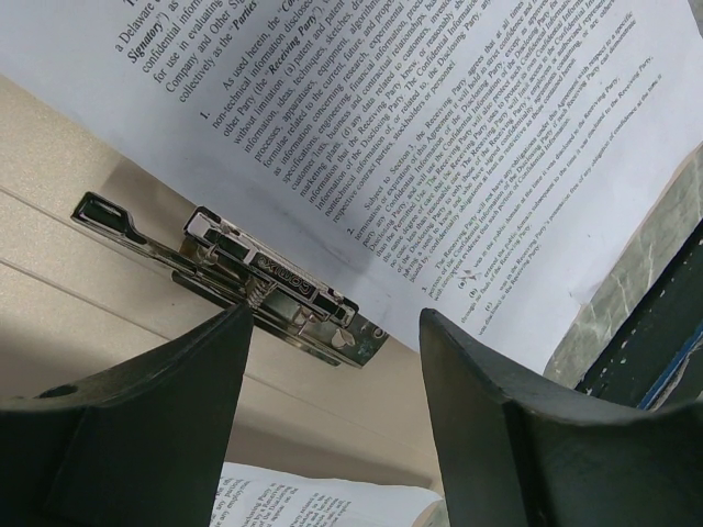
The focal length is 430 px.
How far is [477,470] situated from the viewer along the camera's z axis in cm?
8.4

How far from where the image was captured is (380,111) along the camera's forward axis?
6.57 inches

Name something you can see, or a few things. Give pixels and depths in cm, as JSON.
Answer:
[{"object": "folder", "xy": [66, 296], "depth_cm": 14.5}, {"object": "shiny metal clip", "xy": [263, 281], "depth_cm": 15.4}]

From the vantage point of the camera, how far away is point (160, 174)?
0.14 m

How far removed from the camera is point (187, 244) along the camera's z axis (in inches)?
5.88

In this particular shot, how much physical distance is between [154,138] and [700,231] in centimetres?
31.9

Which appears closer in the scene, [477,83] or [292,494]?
[477,83]

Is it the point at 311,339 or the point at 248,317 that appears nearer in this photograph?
the point at 248,317

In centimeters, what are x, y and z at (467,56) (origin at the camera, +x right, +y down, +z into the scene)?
(4.8, -8.5, 17.3)

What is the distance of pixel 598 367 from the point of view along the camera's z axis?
0.900 feet

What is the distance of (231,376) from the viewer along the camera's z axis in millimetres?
129

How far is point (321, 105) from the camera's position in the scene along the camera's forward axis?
0.517 ft

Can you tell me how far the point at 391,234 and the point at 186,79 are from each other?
9.7cm

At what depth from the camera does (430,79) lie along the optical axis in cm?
17.0

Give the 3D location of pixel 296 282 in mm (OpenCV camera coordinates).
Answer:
(-19, 6, 154)

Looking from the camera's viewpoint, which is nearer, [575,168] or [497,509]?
[497,509]

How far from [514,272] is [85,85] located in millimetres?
196

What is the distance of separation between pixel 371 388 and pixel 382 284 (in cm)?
5.3
